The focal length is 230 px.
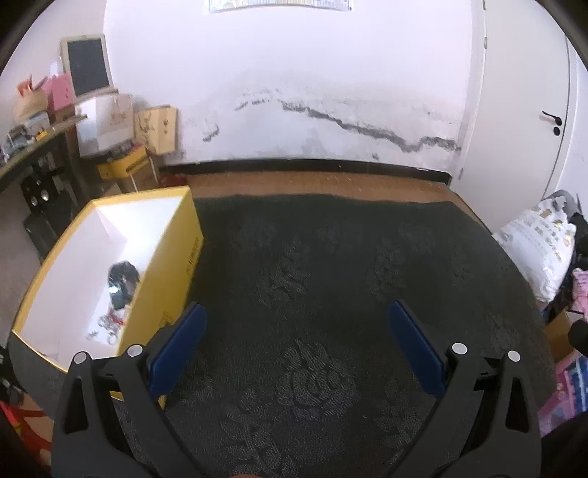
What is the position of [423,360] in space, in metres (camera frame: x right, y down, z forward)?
(0.050, 0.048, 0.068)

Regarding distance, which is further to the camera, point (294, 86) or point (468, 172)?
point (468, 172)

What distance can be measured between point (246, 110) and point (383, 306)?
1.47 meters

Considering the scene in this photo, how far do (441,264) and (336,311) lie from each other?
0.742 feet

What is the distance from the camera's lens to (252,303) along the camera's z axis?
29.0 cm

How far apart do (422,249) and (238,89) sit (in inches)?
56.63

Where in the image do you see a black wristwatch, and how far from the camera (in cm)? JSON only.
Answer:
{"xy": [121, 281], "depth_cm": 23.8}

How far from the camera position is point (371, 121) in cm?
137.4

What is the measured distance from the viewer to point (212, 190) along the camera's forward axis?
1409mm

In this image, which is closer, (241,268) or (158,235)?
(241,268)

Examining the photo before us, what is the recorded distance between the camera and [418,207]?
1.609ft

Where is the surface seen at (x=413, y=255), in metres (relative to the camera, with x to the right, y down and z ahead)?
(0.211, 0.031, 0.364)

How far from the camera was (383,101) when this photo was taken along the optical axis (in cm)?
127.0

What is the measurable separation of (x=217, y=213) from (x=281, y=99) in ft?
3.94

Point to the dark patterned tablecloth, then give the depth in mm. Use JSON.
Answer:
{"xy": [331, 287], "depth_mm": 313}

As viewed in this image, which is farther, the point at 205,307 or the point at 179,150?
the point at 179,150

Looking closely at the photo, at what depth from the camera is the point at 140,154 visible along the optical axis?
108.4 centimetres

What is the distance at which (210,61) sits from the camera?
1.06 metres

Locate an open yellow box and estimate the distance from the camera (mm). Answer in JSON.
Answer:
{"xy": [173, 254], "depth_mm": 255}

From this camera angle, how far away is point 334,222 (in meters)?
0.43
